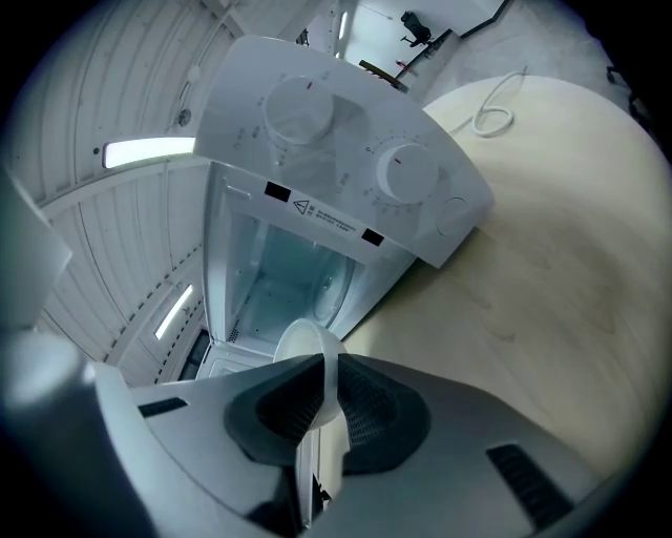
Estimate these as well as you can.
The camera is separated from the point at 426,337 by 15.6 centimeters.
Looking through the camera, the point at 397,208 is about 11.2 centimeters away.
Of the point at 196,265 and the point at 340,144, the camera is closer to the point at 340,144.
Measured point to point, the point at 236,311 and the point at 340,144 are 37.1 centimeters apart.
